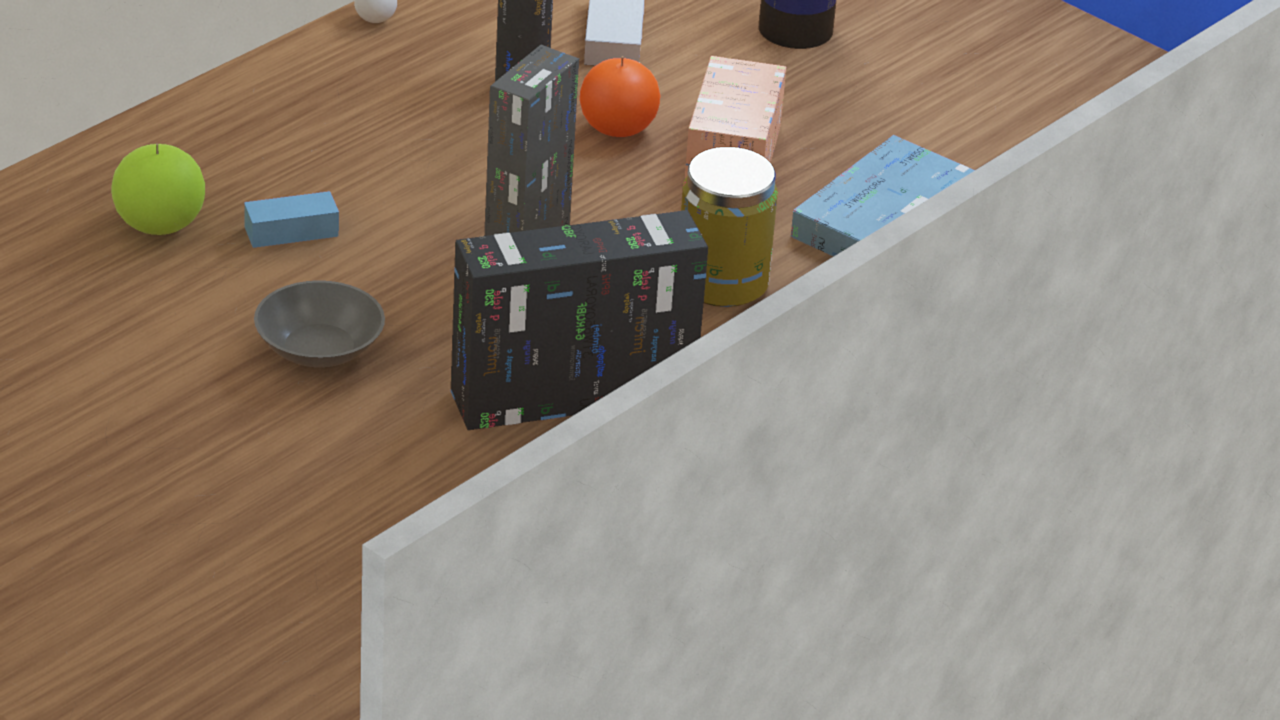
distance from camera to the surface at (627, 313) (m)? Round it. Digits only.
3.0
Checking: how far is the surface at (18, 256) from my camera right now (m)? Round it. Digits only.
3.2
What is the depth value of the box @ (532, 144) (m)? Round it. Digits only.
3.1
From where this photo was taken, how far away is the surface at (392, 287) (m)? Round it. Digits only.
3.2
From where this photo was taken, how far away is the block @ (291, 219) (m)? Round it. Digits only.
3.2
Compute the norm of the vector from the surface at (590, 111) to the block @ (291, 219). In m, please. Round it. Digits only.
0.3
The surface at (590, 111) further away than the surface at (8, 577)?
yes
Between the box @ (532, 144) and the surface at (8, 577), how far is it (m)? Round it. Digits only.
0.6
